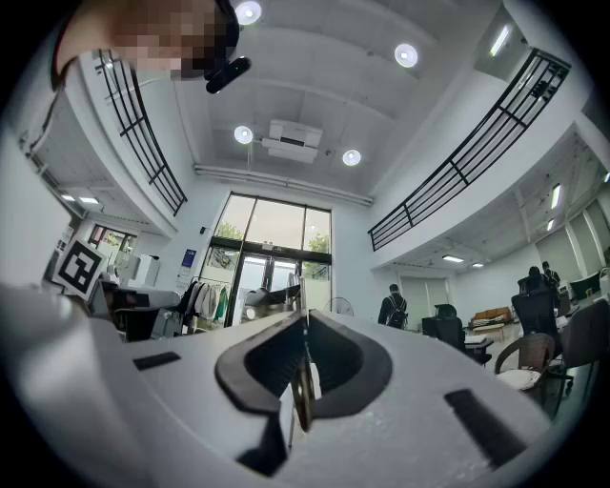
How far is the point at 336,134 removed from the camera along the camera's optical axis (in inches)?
150.29

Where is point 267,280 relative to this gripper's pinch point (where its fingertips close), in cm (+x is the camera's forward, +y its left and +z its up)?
(341.5, 96.4, -100.4)

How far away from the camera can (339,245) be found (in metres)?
4.11

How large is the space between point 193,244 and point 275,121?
12.656 feet

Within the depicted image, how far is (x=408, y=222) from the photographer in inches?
115.71

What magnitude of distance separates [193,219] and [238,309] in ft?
9.22

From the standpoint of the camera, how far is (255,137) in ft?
11.78

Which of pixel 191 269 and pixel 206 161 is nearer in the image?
pixel 191 269

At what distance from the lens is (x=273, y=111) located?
3.31m

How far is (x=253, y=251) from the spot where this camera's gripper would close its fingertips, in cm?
388.3

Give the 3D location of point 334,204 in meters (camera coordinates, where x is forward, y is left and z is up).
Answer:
(4.752, -0.987, 1.203)

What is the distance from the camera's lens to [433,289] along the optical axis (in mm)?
4255

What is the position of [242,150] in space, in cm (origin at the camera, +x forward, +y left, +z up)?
(427.3, 218.2, 312.1)

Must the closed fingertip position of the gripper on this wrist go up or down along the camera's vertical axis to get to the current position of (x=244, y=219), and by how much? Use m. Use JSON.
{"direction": "up", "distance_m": 0.657}

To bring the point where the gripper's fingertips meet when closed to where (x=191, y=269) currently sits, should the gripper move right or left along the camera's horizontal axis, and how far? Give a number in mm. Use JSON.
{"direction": "left", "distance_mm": 2801}

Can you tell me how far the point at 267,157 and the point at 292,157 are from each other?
48.73 inches

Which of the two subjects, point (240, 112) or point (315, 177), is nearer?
point (240, 112)

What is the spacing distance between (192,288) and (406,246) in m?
4.85

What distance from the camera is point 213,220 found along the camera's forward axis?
3628 millimetres

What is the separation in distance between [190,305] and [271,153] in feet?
14.54

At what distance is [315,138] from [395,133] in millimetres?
2455

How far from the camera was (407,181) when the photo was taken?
10.031 feet

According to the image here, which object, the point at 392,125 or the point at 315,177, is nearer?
the point at 392,125

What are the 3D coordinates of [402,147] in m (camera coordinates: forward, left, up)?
(3.002, -2.622, 2.485)

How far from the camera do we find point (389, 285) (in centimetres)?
382.7
